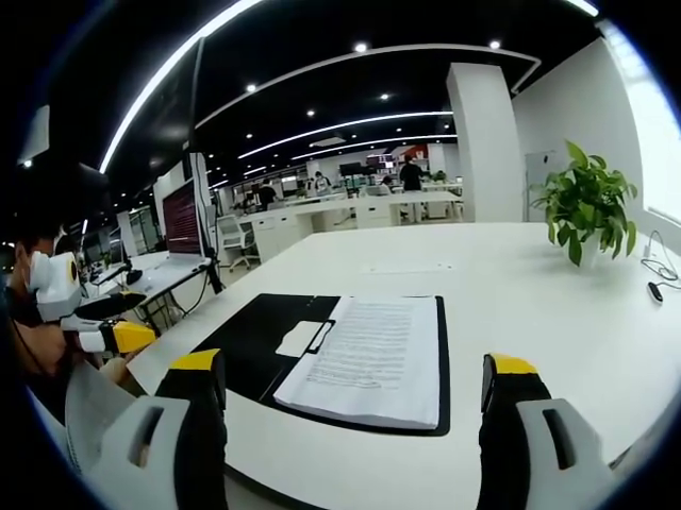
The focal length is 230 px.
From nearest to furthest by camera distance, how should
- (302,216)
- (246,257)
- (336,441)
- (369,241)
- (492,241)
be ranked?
(336,441)
(492,241)
(369,241)
(302,216)
(246,257)

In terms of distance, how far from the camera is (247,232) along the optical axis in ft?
10.322

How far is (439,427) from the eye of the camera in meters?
0.188

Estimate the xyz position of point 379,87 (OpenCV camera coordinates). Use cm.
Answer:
(56.4, -323.4, 326.3)

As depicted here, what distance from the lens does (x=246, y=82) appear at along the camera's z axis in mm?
2271

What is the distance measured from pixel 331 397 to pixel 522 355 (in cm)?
29.2

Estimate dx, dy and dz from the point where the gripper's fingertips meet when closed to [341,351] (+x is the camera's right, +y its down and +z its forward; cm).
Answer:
(-1.7, 8.4, 21.5)

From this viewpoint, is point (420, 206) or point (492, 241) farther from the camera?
point (420, 206)

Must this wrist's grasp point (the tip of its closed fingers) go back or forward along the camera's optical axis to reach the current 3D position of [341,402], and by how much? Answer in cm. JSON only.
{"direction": "forward", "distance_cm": 11.5}

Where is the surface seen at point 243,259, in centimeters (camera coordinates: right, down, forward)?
(-168.9, -0.8, 330.5)

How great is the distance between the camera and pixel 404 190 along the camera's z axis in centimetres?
449.3

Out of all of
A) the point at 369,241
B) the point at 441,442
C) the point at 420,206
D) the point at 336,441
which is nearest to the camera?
the point at 441,442

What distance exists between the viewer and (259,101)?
307.3 cm

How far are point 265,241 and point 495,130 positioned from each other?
3.381m

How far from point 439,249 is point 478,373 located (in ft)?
1.846

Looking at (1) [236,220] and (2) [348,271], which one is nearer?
(2) [348,271]

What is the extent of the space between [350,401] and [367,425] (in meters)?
0.040

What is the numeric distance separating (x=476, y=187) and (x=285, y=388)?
2863 mm

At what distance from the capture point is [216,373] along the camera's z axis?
0.081 meters

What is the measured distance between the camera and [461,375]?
25.5 cm

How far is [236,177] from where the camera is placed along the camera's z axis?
213.60 inches

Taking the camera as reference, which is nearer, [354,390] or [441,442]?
[441,442]

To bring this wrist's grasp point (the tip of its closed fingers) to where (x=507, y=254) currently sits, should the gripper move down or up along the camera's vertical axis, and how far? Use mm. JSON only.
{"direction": "up", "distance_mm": 81}

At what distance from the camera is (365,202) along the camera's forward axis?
2.687 metres

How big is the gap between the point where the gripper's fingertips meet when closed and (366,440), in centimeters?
15.8

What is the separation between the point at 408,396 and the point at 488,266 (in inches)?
19.08

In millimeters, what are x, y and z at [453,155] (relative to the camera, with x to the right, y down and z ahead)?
(3014, -3020, 5468)
